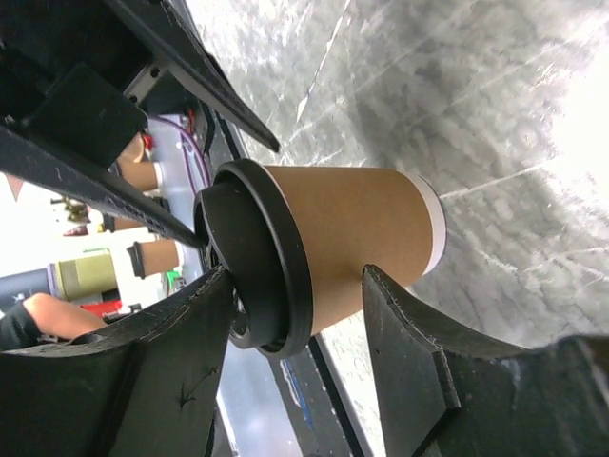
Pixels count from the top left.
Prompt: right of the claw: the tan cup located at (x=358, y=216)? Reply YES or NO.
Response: YES

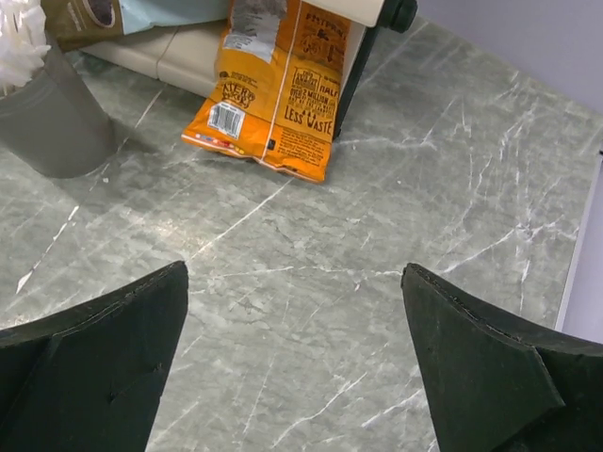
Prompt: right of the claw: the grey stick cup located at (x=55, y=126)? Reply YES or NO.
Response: NO

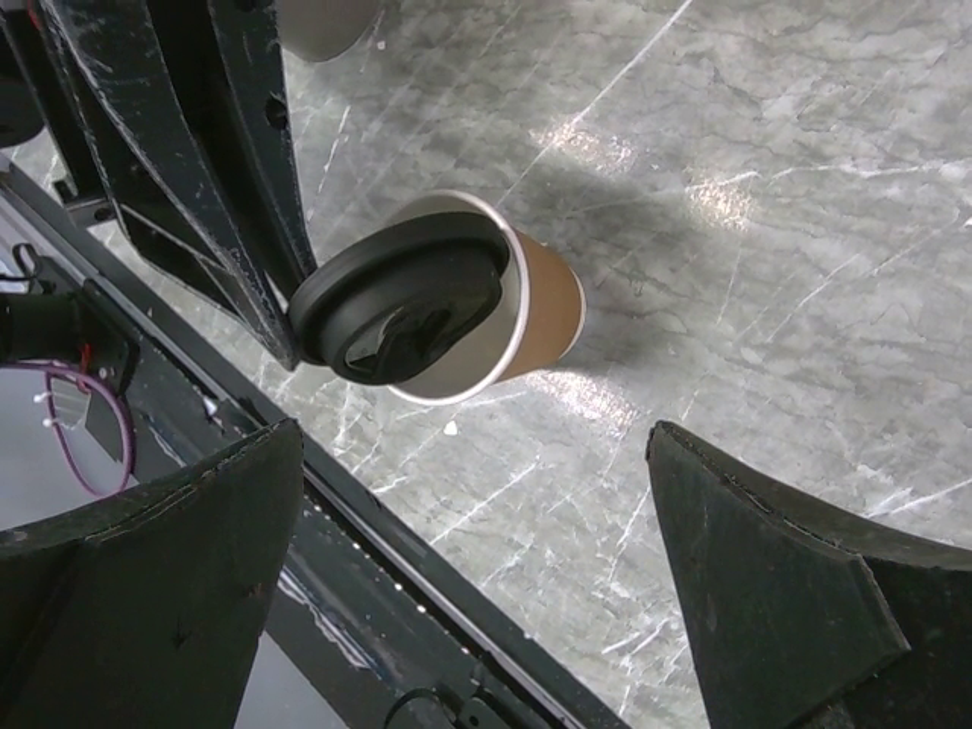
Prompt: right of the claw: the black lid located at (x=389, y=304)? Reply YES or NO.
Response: NO

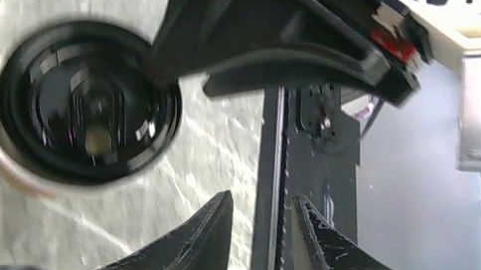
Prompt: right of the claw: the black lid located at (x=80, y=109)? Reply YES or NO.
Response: NO

